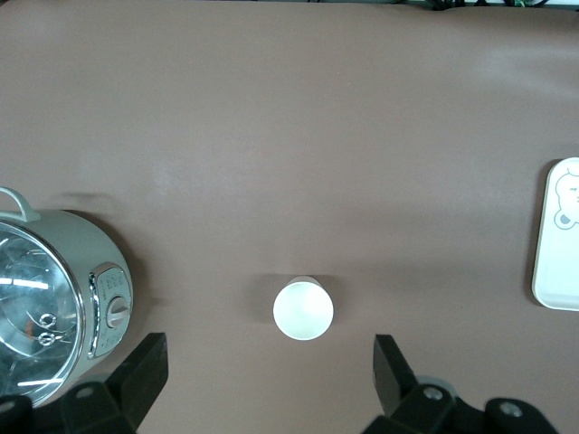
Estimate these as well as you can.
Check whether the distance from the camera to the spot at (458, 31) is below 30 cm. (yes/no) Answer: no
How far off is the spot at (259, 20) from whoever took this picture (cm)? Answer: Roughly 51 cm.
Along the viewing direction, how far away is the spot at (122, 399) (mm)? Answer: About 116 mm.
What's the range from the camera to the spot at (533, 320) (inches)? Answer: I'd say 21 in.
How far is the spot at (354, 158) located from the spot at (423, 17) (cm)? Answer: Roughly 22 cm in a straight line.
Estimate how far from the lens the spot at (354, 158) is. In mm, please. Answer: 516 mm, roughly.
